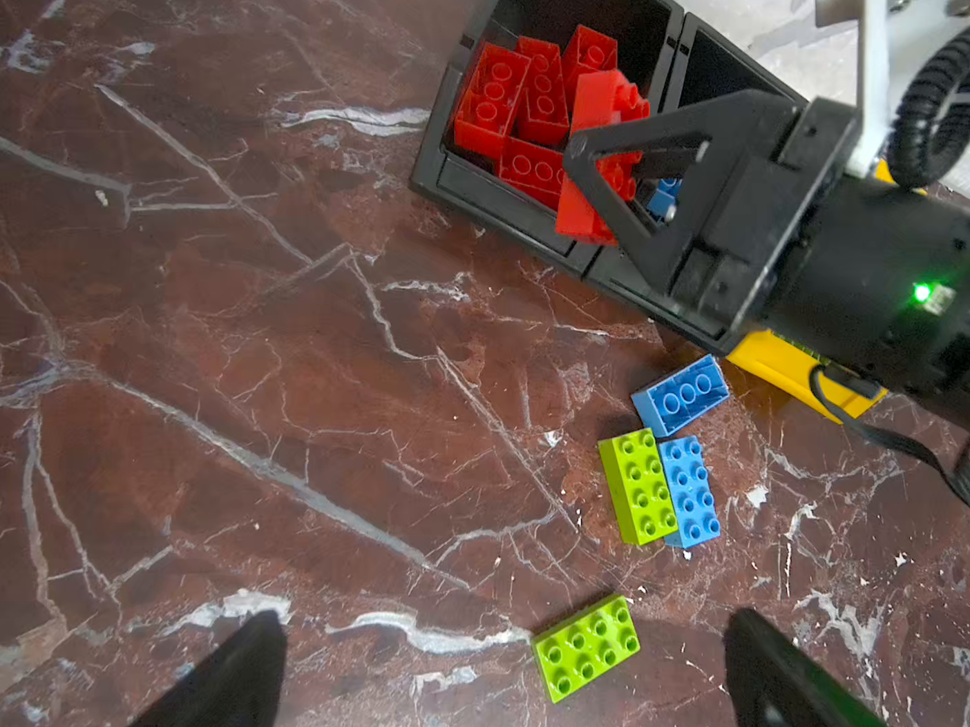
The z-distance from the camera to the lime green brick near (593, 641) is 0.276 m.
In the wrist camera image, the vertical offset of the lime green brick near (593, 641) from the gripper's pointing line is 0.169 m down.
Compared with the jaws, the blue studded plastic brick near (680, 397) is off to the right.
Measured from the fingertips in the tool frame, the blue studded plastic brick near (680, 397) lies 0.121 m right, 0.070 m down and 0.216 m forward.
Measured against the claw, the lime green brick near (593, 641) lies right.
